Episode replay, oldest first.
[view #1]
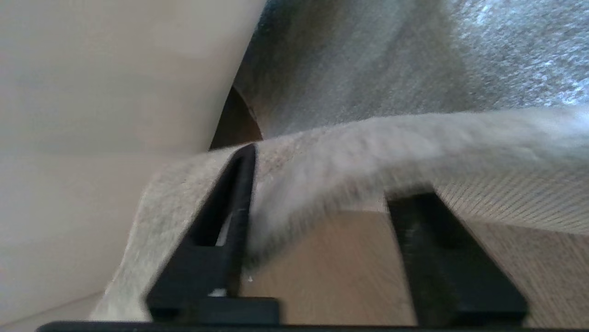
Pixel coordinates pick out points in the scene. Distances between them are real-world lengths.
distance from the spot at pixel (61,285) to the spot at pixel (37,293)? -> 0.028 metres
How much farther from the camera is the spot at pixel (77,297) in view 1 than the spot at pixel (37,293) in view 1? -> 0.086 metres
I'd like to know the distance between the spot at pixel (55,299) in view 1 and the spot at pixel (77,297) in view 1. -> 0.039 metres
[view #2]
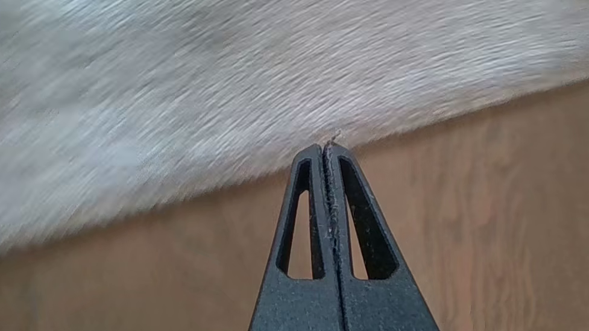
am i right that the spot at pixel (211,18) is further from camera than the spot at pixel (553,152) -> no
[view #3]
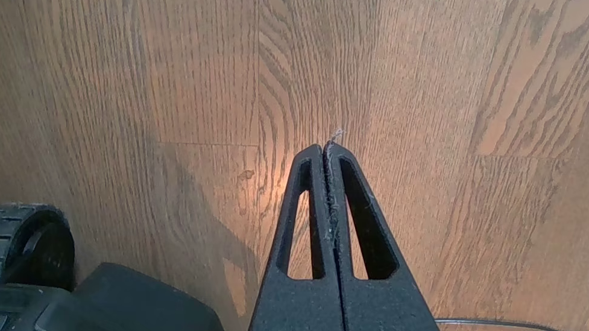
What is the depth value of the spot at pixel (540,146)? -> 0.449 metres
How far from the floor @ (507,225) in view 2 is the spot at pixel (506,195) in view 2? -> 0.035 metres
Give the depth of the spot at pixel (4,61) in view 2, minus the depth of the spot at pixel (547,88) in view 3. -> -0.105 metres
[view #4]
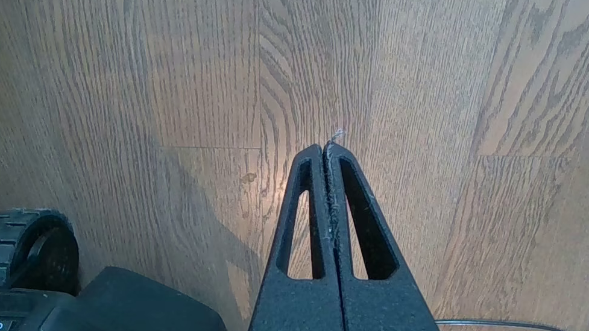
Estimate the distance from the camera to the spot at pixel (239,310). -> 0.564 metres
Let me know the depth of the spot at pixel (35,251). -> 0.426 metres
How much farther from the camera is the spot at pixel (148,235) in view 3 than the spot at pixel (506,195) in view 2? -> 0.083 metres
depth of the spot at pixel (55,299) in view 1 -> 0.498 metres
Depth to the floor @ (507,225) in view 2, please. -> 0.436 metres
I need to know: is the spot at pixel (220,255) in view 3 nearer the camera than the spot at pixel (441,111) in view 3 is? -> no
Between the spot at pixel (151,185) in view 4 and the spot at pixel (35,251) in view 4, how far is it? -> 0.141 metres
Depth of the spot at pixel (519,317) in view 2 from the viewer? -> 0.449 metres
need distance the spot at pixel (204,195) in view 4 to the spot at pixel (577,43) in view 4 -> 0.444 metres
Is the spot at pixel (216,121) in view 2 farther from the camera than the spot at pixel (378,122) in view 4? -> no
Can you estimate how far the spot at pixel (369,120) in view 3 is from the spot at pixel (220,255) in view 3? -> 0.267 metres
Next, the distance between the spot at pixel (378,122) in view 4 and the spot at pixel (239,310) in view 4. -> 0.338 metres
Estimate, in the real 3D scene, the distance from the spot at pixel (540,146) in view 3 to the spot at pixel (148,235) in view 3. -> 0.497 metres
